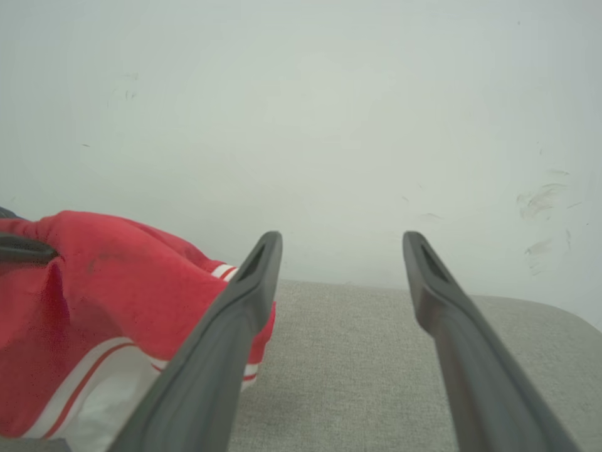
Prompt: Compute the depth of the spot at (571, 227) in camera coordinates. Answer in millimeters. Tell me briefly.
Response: Seen from the camera, the spot at (571, 227) lies at a depth of 501 millimeters.

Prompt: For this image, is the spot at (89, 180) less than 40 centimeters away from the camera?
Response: No

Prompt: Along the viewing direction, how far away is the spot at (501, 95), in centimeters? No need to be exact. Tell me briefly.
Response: From the lens, the spot at (501, 95) is about 46 centimeters away.

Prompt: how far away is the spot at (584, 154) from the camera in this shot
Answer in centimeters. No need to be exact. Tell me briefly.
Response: Measured from the camera, the spot at (584, 154) is 46 centimeters away.

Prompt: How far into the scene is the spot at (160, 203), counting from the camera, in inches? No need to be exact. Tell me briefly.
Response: The range from the camera to the spot at (160, 203) is 25 inches.

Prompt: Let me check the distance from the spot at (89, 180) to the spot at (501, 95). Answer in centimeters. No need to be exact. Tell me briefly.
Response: The estimated distance from the spot at (501, 95) to the spot at (89, 180) is 77 centimeters.

